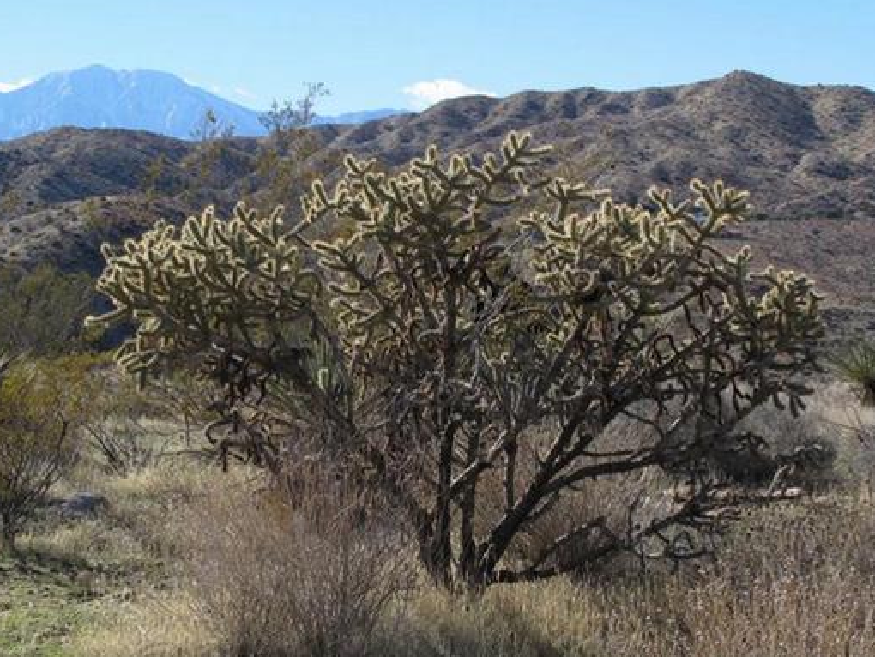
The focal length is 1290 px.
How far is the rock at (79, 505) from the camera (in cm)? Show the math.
Edge pixels: (57, 505), (108, 503)
Real size ≈ 39.4 cm
Size in pixels = √((108 - 57)² + (505 - 503)²) = 51 px
Depth = focal length × real size / size in pixels = 1290 × 39.4 / 51 = 996.6 cm
